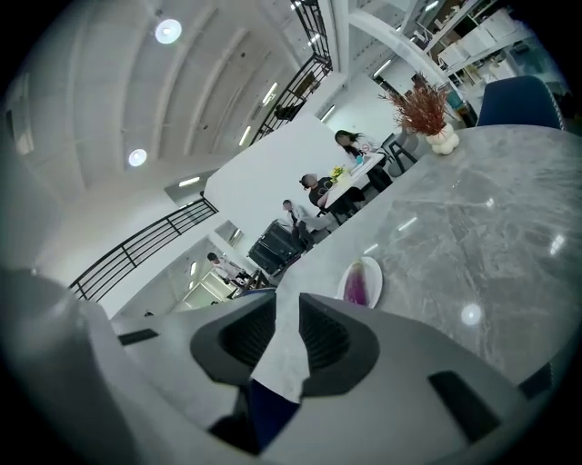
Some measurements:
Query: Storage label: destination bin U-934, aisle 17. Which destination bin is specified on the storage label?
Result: The destination bin specified on the label is U-934.
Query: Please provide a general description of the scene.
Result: A gripper with two dark fingers is positioned at a grey, marbled table that holds a white plate with a purple item and a white vase of reddish-brown dried stems. Several people are visible in the background of a large, bright indoor space with black railings and ceiling lights.
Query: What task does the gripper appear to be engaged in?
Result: The gripper appears to be either picking up an item from a tabletop or placing one there.
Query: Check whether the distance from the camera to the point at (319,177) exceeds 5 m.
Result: no
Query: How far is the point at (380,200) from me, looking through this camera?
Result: approximately 0.51 m
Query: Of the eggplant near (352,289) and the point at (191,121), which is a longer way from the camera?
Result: the point at (191,121)
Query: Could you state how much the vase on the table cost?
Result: The price of the vase cannot be determined from the photograph.
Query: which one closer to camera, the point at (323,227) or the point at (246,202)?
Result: the point at (323,227)
